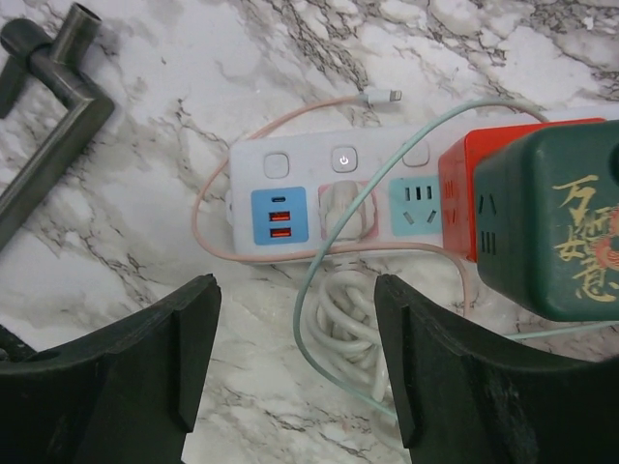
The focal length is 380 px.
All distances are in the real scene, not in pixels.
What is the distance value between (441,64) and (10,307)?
366 mm

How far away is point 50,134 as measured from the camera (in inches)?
10.27

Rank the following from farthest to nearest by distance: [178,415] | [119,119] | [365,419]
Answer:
[119,119]
[365,419]
[178,415]

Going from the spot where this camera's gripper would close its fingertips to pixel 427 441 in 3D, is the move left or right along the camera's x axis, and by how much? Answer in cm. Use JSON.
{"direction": "right", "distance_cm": 3.3}

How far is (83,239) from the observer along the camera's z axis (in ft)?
0.93

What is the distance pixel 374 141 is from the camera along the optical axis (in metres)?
0.23

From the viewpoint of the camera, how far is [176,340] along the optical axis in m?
0.10

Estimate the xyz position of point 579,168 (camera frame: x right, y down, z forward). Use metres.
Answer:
(0.073, -0.018, 0.102)

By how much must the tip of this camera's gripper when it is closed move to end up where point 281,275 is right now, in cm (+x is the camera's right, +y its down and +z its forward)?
(-1.5, 0.9, 11.5)

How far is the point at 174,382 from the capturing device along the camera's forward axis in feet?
0.34

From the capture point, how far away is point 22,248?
0.29 meters

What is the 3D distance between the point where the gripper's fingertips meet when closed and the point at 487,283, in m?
0.08

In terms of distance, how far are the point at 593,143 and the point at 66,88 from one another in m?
0.30

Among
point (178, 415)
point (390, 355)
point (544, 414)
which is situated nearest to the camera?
point (544, 414)

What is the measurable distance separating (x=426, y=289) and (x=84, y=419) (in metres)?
0.22

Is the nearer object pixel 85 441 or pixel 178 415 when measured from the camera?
pixel 85 441

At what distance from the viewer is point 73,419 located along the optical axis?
2.37 inches

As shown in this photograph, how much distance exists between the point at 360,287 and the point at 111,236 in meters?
0.20

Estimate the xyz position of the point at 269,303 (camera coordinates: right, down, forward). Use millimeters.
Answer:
(-30, 48, 264)

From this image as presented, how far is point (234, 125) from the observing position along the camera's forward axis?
270mm

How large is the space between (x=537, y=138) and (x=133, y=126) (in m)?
0.27

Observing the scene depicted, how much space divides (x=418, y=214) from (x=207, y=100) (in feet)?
0.56

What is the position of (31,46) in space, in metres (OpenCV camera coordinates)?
(-0.194, -0.130, 0.260)

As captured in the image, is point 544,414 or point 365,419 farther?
point 365,419

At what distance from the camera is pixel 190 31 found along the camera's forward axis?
275 millimetres

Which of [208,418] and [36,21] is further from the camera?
[36,21]

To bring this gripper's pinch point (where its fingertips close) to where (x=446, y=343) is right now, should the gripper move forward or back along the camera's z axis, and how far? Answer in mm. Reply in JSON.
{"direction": "back", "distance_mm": 69}
